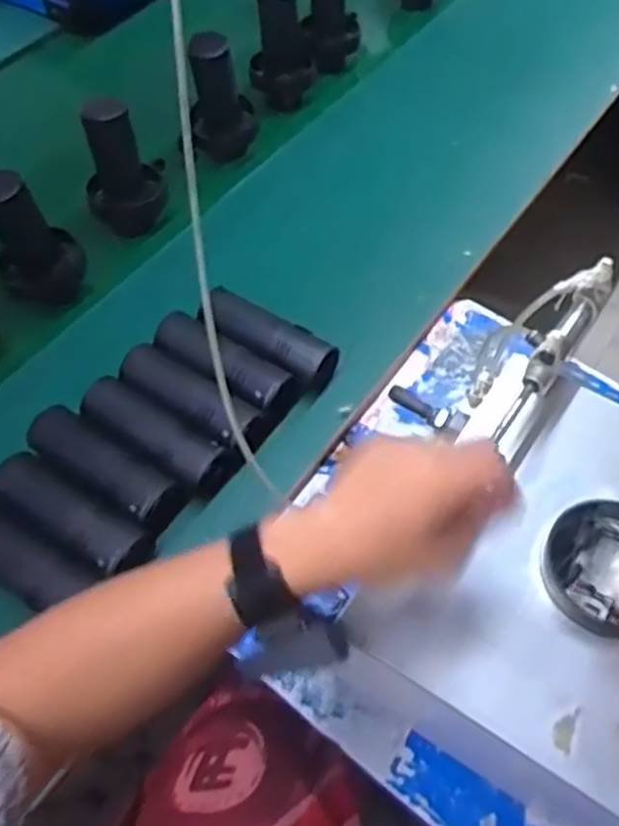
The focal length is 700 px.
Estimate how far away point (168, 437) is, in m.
0.678
